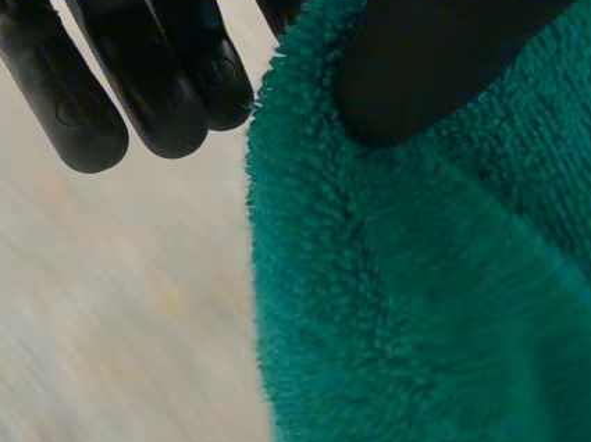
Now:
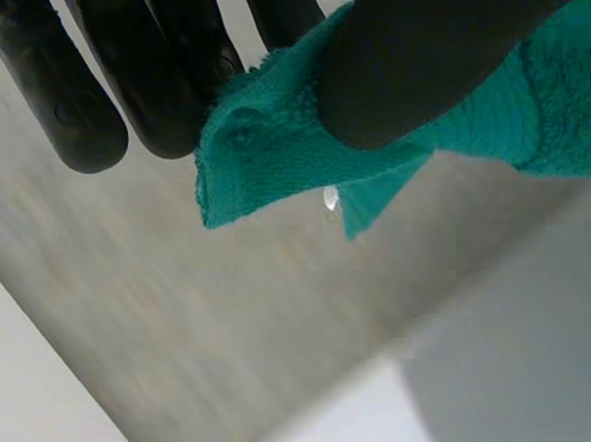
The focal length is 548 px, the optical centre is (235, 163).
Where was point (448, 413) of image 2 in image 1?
out of view
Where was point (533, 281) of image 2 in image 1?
out of view
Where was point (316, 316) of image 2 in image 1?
out of view
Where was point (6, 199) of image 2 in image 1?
out of view
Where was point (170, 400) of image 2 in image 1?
out of view
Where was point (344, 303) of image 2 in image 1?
out of view
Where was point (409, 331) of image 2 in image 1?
out of view
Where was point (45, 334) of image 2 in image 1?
out of view
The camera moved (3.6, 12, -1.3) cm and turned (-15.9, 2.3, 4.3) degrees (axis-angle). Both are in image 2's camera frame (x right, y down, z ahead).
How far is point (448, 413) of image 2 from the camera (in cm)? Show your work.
Same point in image 1: out of view, so can't triangulate
Depth by eye ≈ 43.2 cm
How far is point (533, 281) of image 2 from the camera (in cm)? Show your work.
Same point in image 1: out of view, so can't triangulate
Depth by eye ≈ 50.7 cm
